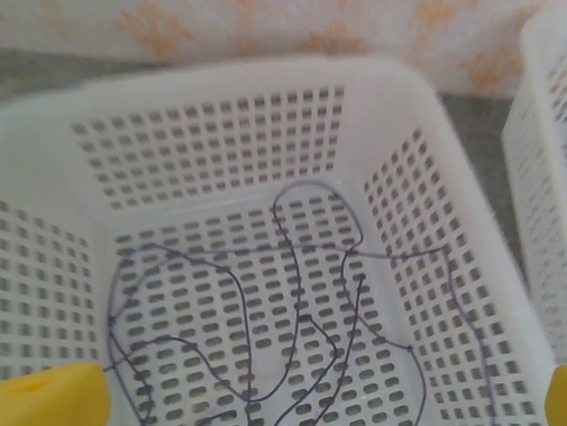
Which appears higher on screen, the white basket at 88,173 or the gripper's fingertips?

the white basket at 88,173

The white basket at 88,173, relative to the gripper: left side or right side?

left

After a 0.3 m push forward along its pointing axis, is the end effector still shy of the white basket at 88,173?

no

